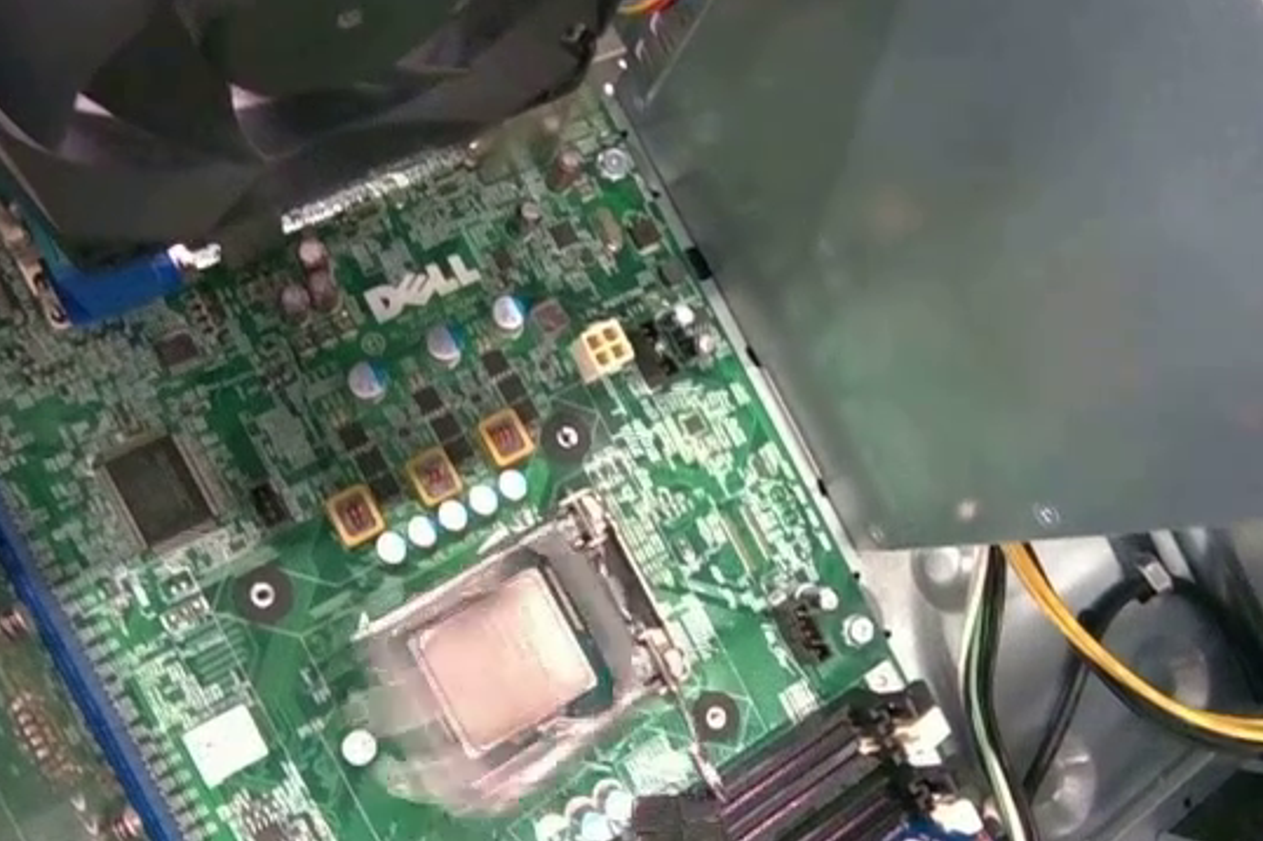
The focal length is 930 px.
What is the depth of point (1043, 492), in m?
0.176
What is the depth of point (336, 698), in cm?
19.9
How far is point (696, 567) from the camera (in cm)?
22.7
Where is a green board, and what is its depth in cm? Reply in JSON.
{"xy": [38, 405], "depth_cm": 19.0}
